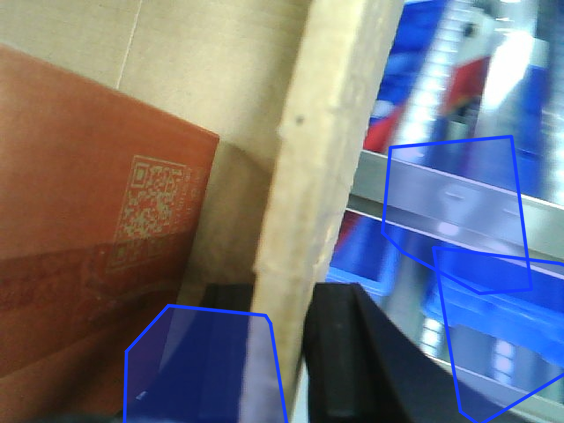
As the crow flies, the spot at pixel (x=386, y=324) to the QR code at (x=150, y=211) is 0.093 meters.
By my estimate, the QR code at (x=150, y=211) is 0.150 meters from the camera.
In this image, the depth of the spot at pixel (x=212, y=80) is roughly 0.252 meters.
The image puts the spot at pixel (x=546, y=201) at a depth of 0.404 meters.
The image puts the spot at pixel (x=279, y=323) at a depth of 0.073 meters.
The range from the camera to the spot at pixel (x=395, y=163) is 0.406 meters.
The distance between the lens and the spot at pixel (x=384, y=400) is 0.069 meters.
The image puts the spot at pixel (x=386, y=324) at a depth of 0.088 meters.
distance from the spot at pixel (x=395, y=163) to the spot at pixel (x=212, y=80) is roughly 0.216 meters
